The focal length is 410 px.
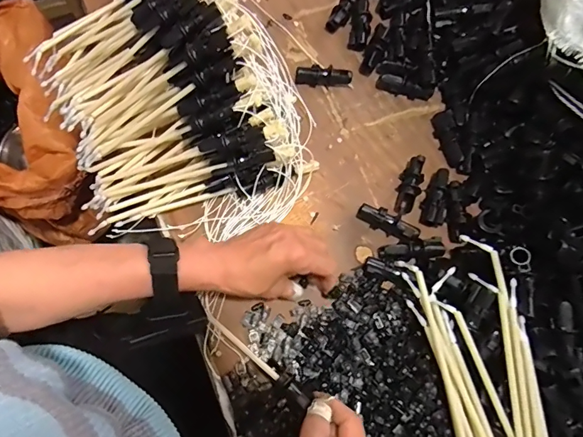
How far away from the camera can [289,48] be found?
0.528 meters

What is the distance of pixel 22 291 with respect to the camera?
0.292 meters

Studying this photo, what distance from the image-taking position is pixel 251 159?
0.411 metres

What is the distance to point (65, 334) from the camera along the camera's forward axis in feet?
1.317

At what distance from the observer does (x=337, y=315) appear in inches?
16.76

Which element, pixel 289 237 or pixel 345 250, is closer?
pixel 289 237

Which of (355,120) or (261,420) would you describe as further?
(355,120)

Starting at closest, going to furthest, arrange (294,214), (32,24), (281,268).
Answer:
1. (281,268)
2. (294,214)
3. (32,24)

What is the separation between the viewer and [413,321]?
1.396ft

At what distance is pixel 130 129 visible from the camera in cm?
43.7

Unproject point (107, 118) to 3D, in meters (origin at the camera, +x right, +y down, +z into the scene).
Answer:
(-0.202, -0.109, 0.438)

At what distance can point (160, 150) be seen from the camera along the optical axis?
0.437 m

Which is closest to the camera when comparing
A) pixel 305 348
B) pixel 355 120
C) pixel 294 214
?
pixel 305 348

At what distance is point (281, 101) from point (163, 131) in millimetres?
135

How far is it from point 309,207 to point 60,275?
0.262 m

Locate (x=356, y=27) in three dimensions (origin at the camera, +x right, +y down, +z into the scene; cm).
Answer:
(8.0, -23.8, 52.3)

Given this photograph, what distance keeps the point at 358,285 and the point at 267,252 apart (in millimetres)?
124

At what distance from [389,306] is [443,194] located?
14.3 centimetres

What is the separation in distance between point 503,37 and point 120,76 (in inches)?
16.89

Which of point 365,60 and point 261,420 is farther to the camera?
point 365,60

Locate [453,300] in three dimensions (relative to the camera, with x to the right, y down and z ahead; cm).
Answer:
(15.6, 7.9, 41.6)

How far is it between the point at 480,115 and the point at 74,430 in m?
0.486

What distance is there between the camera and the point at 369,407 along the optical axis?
39.4 cm
